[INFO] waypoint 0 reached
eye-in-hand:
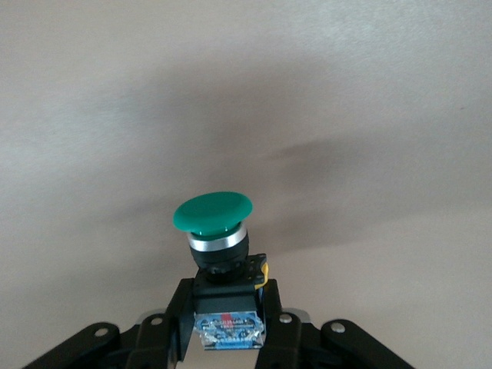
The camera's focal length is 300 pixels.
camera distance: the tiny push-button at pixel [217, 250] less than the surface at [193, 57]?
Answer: yes
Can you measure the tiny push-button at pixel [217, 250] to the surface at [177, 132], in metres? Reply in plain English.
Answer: 0.09 m
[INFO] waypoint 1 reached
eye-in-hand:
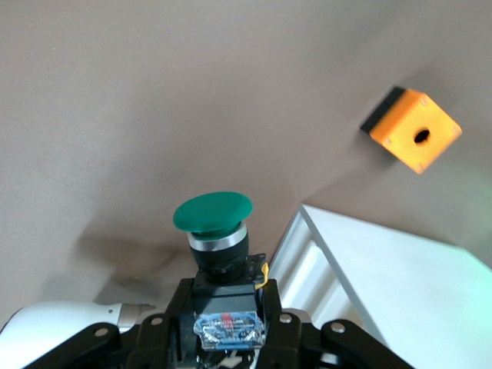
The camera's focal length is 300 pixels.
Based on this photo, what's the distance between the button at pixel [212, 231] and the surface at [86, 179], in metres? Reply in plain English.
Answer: About 0.33 m.
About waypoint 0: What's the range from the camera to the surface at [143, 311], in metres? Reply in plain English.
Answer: Its depth is about 0.27 m.
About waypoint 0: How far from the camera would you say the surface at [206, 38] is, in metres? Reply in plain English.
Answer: 0.17 m or so.
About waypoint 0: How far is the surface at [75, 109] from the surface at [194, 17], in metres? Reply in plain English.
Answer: About 0.10 m.
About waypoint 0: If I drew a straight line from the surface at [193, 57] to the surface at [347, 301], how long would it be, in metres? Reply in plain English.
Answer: Approximately 0.21 m.
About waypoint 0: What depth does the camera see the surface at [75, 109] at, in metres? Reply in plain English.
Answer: Estimated at 0.20 m.
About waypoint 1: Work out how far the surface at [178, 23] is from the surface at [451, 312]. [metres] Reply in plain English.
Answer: About 0.44 m, straight-line.
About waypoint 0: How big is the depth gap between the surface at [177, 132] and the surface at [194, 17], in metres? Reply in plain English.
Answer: The surface at [177, 132] sits 0.03 m further back.
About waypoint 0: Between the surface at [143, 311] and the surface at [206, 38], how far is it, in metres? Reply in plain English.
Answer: About 0.23 m.
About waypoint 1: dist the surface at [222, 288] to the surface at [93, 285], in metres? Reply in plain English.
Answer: Estimated: 0.44 m.
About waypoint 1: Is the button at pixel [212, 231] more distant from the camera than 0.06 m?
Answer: yes
